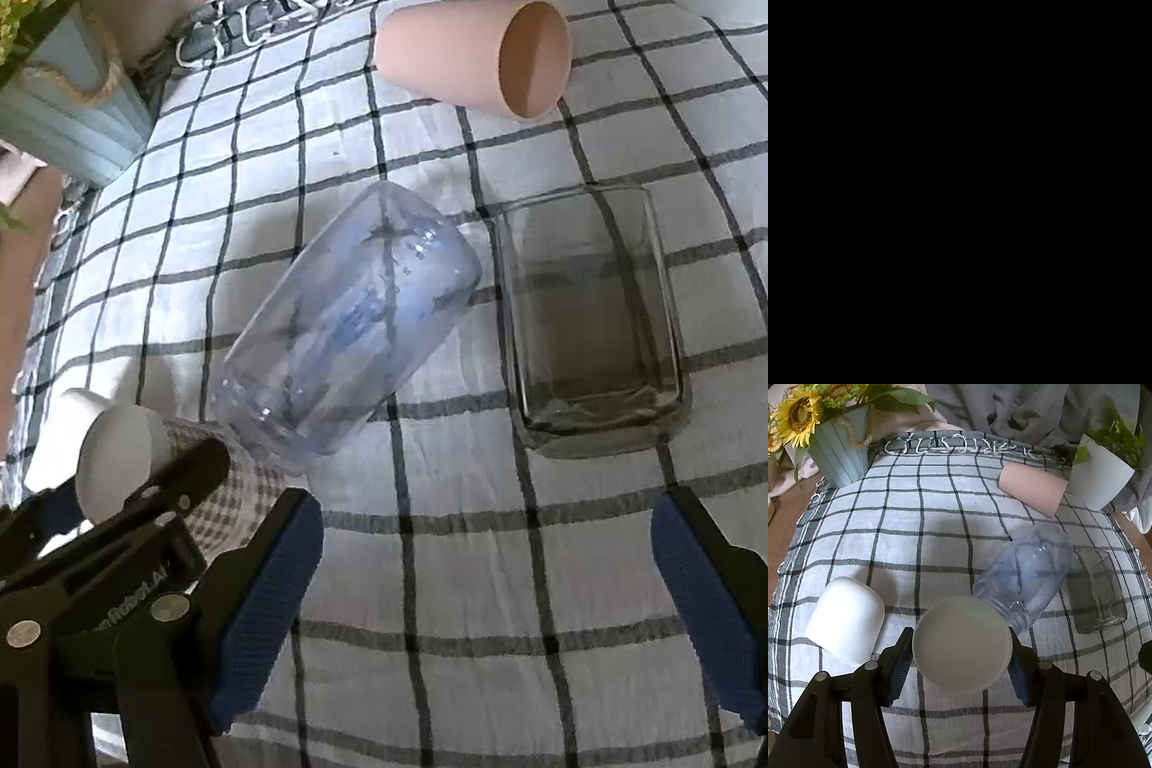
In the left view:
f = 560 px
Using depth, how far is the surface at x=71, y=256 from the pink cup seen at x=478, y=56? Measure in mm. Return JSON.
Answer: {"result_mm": 400}
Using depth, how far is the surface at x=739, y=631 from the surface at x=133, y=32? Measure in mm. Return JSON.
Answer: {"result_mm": 622}
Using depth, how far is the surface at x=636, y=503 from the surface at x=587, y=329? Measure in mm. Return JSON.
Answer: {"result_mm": 79}
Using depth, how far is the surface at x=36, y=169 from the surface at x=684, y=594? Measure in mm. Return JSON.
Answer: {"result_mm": 823}
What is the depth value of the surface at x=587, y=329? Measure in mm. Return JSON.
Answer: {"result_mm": 230}
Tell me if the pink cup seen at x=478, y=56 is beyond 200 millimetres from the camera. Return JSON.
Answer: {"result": true}
